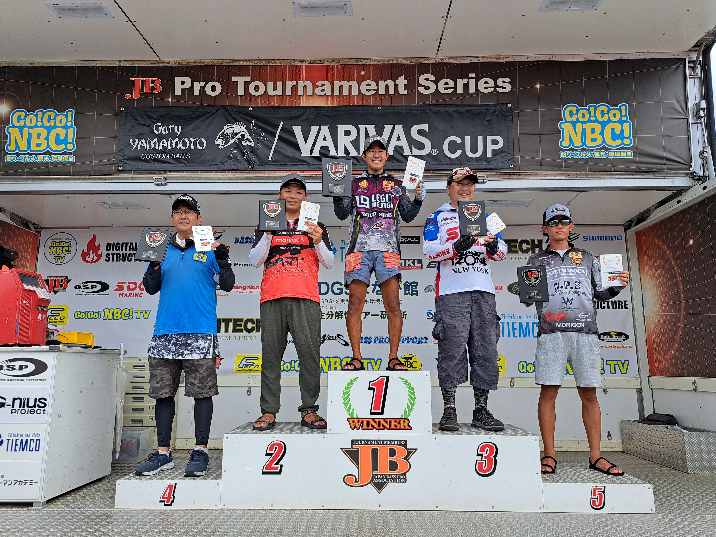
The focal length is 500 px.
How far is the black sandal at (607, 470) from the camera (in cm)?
316.8
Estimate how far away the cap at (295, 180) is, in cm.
348.4
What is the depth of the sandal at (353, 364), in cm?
329.9
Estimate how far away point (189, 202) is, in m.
3.431
